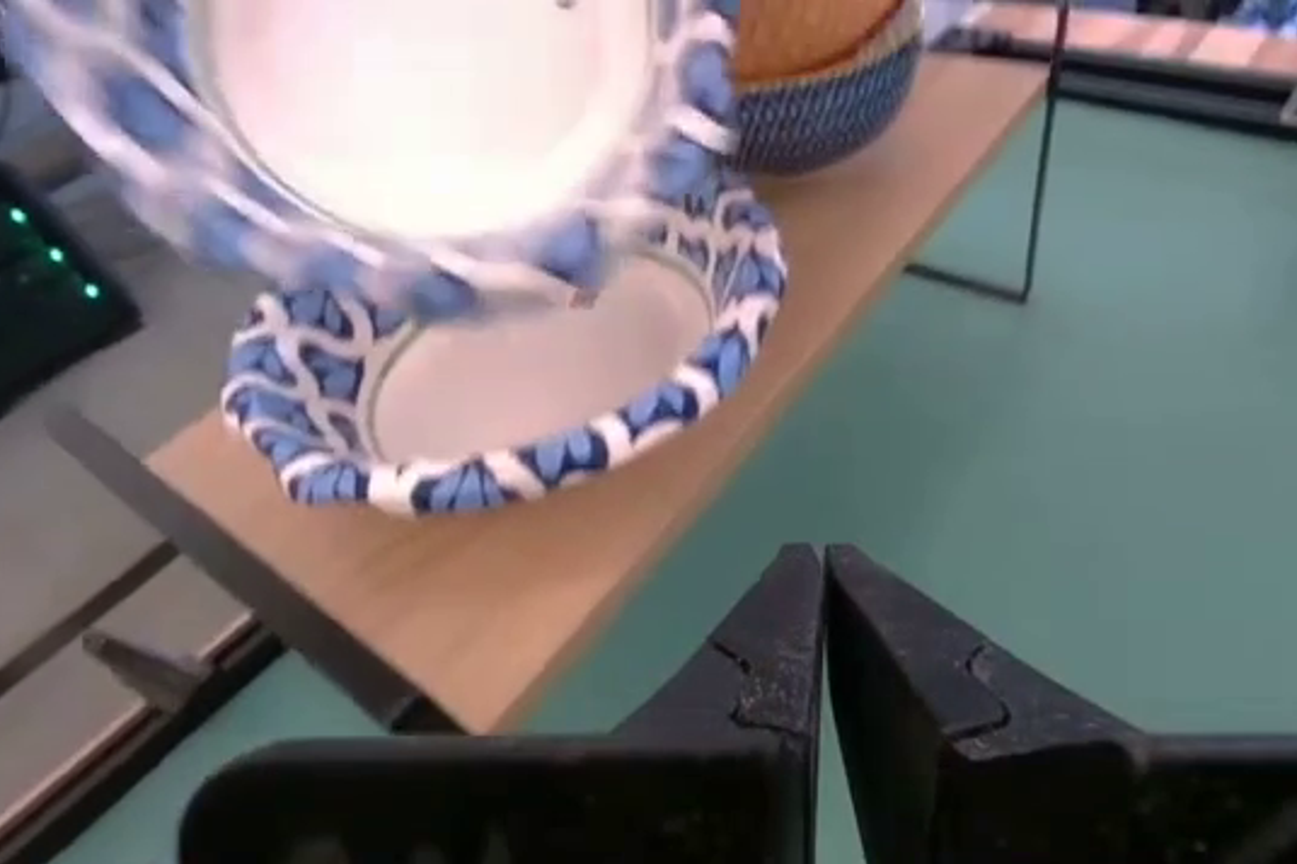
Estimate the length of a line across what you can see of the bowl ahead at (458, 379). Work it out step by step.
Real span: about 16.4 cm
Edges: (246, 437), (783, 292)
Span in the image = sqrt((783 - 246)^2 + (437 - 292)^2) = 556 px
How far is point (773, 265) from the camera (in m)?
0.256
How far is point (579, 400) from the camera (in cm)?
28.6
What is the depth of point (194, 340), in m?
2.013
